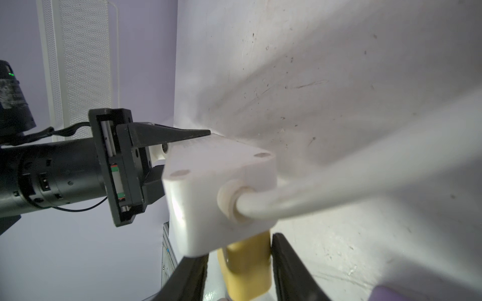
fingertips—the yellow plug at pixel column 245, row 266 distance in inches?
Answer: 0.5 inches
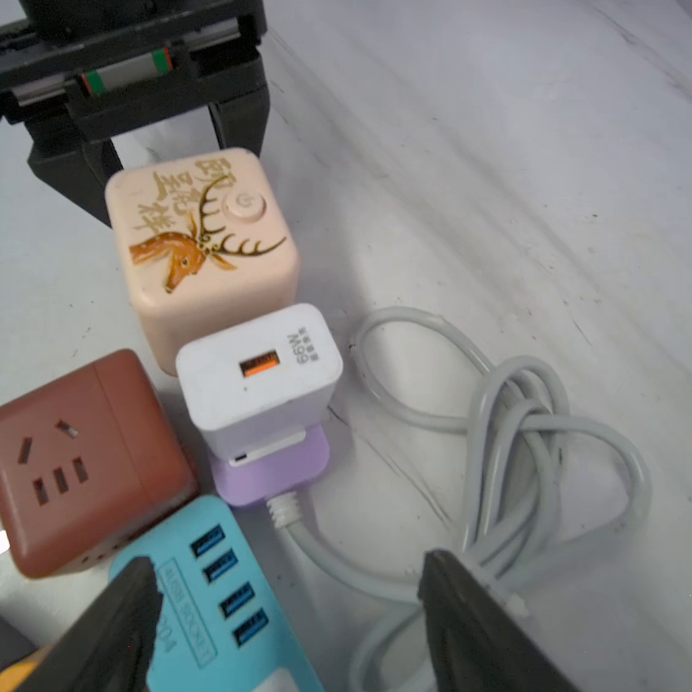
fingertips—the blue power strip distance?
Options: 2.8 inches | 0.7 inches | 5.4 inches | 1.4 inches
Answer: 2.8 inches
